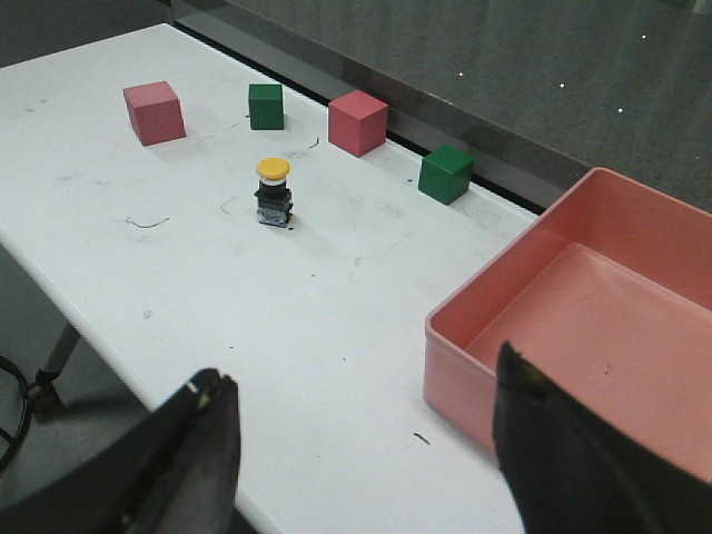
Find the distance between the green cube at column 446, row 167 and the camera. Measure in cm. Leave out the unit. 67.3
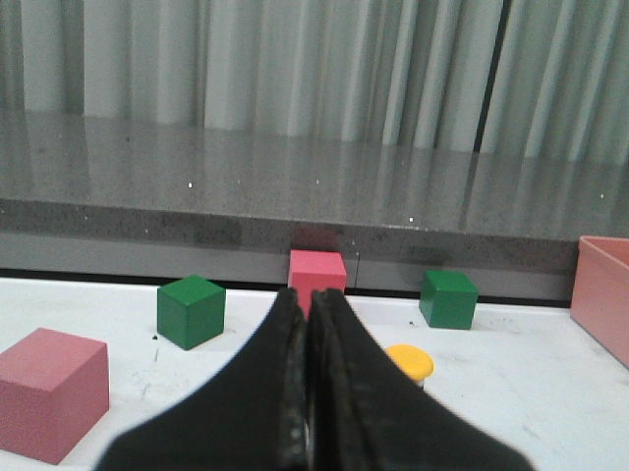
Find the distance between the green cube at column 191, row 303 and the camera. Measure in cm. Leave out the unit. 45.1
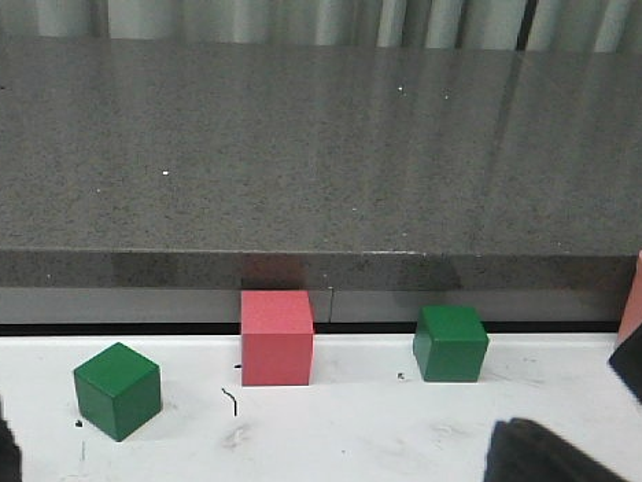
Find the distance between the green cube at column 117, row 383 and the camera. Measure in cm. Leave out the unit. 50.9
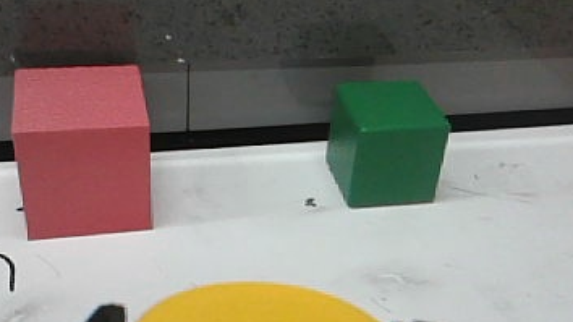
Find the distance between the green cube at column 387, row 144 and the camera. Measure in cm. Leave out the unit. 39.8
